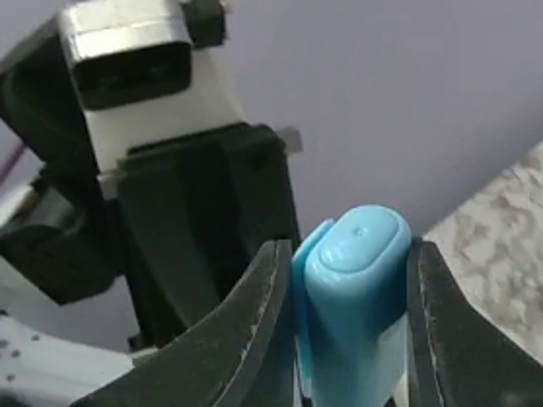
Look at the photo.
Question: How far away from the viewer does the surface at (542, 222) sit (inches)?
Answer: 26.6 inches, roughly.

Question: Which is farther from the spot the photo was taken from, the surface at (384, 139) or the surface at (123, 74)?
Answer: It would be the surface at (384, 139).

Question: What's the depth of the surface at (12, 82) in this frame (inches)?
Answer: The depth is 13.5 inches.

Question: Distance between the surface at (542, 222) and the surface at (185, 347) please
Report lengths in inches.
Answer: Somewhere around 25.0 inches.

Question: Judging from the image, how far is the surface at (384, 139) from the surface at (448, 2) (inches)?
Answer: Estimated: 6.1 inches.

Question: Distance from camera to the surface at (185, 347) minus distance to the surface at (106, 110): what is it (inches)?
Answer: Around -7.9 inches, I think.

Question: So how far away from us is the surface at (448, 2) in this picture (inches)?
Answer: Around 28.6 inches.

